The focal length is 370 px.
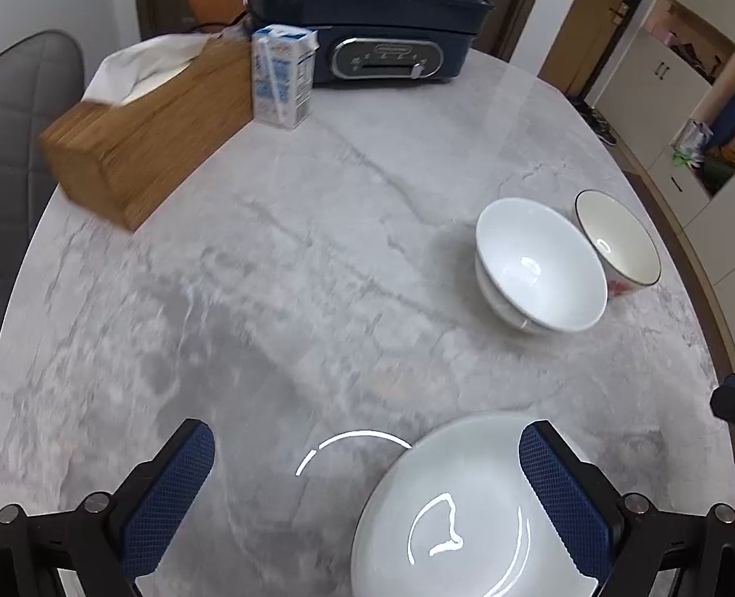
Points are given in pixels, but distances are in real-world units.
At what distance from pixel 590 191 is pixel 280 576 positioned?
0.409 meters

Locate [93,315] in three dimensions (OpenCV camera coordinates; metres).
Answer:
(-0.213, 0.010, 0.231)

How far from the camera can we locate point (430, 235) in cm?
31.8

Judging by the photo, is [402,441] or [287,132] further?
[287,132]

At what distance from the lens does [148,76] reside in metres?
0.249

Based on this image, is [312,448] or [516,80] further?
[516,80]

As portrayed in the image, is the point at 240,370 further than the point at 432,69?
No

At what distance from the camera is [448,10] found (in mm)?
350

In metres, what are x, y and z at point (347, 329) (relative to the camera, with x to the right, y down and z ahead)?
(-0.014, 0.022, 0.261)

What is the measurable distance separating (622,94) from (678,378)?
295.0 cm

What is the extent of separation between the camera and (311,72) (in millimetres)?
331

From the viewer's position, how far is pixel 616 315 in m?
0.315

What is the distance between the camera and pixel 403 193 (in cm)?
34.0

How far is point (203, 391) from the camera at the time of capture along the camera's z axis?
0.221 m

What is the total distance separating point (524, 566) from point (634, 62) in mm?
3221

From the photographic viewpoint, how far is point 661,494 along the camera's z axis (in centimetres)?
22.5

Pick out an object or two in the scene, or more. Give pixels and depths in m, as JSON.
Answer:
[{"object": "white plates", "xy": [473, 552], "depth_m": 0.194}]

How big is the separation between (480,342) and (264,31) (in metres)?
0.344
